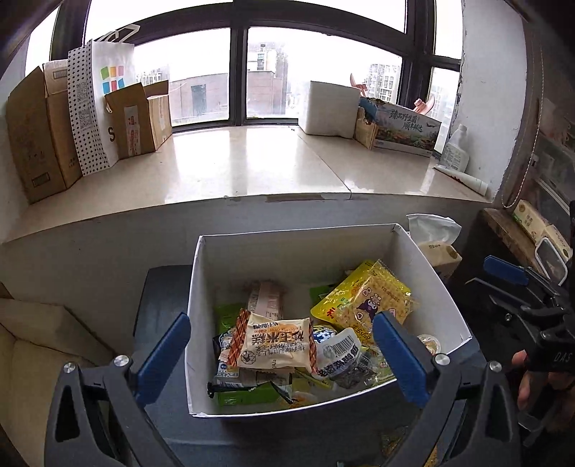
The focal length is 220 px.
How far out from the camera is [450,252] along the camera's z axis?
327 mm

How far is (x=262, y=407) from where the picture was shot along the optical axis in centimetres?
21.1

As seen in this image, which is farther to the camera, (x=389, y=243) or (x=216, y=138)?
(x=216, y=138)

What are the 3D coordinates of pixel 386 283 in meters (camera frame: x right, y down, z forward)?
(0.132, 0.044, 0.259)

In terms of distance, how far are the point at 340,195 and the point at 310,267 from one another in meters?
0.129

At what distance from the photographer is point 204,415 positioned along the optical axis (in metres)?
0.120

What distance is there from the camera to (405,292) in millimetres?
256

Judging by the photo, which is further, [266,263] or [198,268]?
[266,263]

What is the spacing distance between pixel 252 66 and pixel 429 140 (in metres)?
0.690

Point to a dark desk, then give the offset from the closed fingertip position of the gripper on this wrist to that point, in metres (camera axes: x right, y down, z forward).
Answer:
(158, 305), offset (-0.206, 0.059, 0.183)

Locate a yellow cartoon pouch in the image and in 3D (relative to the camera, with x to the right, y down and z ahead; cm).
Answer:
[367,298], at (10.1, 6.0, 24.9)

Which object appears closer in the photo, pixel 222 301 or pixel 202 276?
pixel 202 276

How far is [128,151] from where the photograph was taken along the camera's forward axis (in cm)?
46.9

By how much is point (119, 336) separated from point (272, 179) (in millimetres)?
674

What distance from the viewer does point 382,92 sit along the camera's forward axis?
710 mm

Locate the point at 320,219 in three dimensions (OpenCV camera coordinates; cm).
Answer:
(6.2, -5.0, 37.2)

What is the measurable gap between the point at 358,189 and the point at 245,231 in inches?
8.10

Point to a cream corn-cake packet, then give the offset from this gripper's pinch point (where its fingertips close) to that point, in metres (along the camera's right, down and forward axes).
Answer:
[275, 345], offset (-0.007, 0.051, 0.054)

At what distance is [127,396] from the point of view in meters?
0.044

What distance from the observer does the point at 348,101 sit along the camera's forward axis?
54.9cm

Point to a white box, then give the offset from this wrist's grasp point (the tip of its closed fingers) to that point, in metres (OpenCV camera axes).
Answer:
[201, 287], offset (-0.095, 0.011, 0.112)
